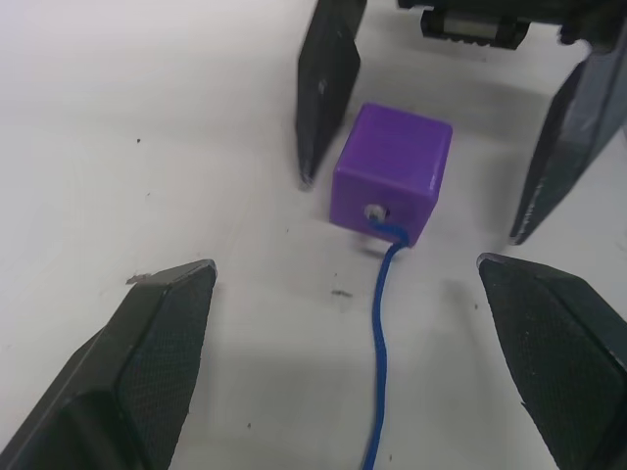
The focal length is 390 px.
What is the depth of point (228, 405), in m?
0.097
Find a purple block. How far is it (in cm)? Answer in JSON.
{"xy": [393, 161], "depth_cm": 10.6}
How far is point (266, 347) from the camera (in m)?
0.105
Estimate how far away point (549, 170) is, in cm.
10.1
